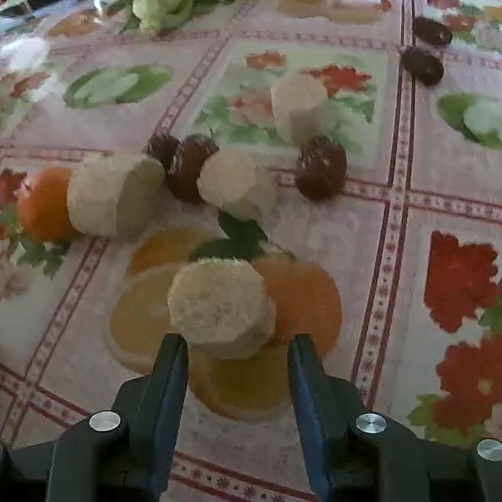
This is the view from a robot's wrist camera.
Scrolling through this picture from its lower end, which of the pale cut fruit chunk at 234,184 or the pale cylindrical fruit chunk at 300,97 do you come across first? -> the pale cut fruit chunk
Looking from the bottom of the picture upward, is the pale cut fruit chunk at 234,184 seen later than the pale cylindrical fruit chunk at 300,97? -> no
